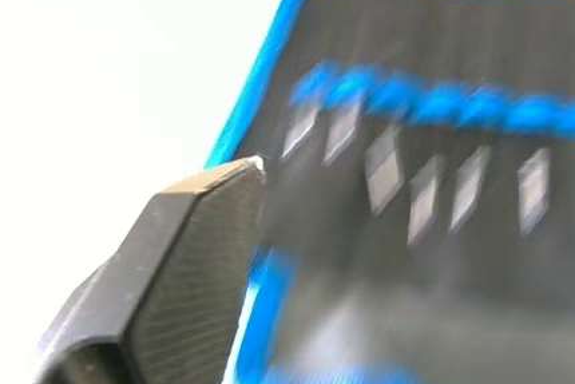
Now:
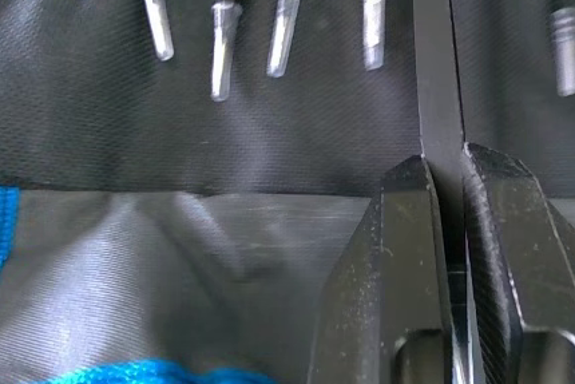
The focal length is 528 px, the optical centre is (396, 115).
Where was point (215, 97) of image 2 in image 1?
[409, 244]
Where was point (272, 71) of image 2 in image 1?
[451, 229]
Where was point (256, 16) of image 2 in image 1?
[445, 188]
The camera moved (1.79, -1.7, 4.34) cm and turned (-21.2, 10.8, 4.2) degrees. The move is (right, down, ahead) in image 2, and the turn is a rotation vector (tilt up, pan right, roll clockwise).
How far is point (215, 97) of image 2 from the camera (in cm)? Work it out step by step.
In image 1: (409, 244)
Lens distortion: small
Corrected for the turn = (409, 244) rotated by (21.2, -10.8, -4.2) degrees = (311, 48)
Parallax in x = 311 - 215 = 96 px
Pixels from centre = 311 - 396 = -85 px
Depth = (focal length * move right - pixels from centre * move ahead) / parallax = (528 * 1.79 - (-85) * 4.34) / 96 = (945.12 - (-368.9)) / 96 = 1314.02 / 96 = 13.7 cm
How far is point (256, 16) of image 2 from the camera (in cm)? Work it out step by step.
In image 1: (445, 188)
Lens distortion: small
Corrected for the turn = (445, 188) rotated by (21.2, -10.8, -4.2) degrees = (342, -11)
Parallax in x = 342 - 256 = 86 px
Pixels from centre = 342 - 396 = -54 px
Depth = (focal length * move right - pixels from centre * move ahead) / parallax = (528 * 1.79 - (-54) * 4.34) / 86 = (945.12 - (-234.36)) / 86 = 1179.48 / 86 = 13.7 cm
